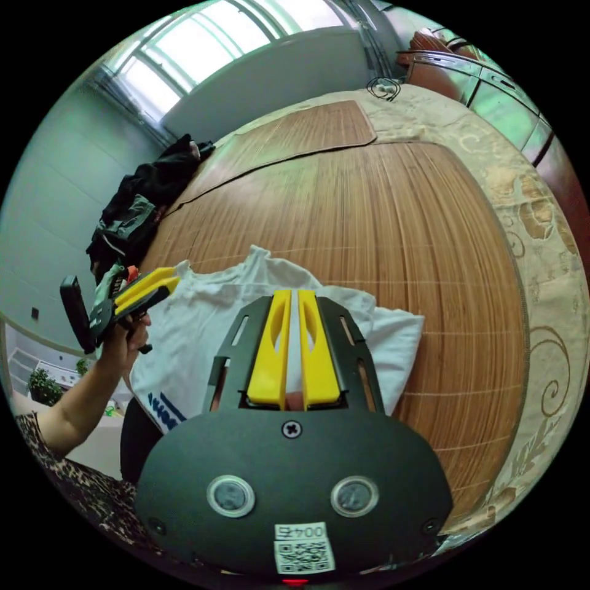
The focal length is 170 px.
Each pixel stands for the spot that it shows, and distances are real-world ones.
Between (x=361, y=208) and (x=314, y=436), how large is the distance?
299 mm

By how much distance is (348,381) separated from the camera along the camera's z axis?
0.209 feet

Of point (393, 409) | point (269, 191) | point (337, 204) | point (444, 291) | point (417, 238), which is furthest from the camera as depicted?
point (269, 191)

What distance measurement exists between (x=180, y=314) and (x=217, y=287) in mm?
128

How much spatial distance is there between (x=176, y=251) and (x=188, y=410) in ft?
1.50

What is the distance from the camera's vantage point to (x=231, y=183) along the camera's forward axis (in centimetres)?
45.5

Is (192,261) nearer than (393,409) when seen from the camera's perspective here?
No

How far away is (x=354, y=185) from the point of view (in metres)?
0.27

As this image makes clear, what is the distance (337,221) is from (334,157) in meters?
0.22

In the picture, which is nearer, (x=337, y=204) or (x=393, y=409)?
(x=393, y=409)

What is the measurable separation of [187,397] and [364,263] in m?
0.38

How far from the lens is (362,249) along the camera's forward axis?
0.23m

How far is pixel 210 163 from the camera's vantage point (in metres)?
0.68

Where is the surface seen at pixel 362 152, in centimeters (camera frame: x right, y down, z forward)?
(15.3, -34.3, 29.6)

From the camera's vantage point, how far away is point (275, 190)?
348 mm

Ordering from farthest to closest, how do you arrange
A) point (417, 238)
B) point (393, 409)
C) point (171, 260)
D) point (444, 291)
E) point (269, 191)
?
point (171, 260) > point (269, 191) > point (417, 238) > point (444, 291) > point (393, 409)

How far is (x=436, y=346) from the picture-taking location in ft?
0.49

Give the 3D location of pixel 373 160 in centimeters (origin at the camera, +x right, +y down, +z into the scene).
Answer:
(16.5, -29.7, 27.5)

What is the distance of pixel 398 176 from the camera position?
9.48 inches

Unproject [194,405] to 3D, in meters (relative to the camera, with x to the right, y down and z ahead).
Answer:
(-0.186, 0.192, 0.242)

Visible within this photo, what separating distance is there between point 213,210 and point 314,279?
0.42 meters

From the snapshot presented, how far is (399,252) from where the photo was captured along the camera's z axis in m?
0.20

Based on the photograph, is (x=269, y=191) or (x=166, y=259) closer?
(x=269, y=191)
